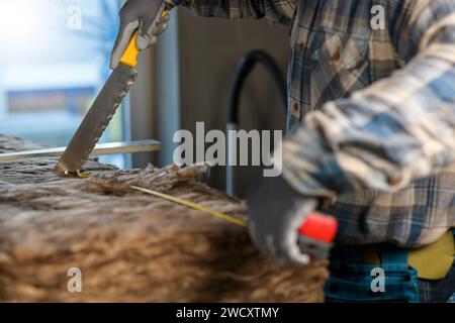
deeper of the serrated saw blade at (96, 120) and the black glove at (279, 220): the serrated saw blade
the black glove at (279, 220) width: 0.11m
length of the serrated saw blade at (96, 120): 0.27m
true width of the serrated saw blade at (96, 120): 0.05m
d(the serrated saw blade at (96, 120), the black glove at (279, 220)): 0.75m
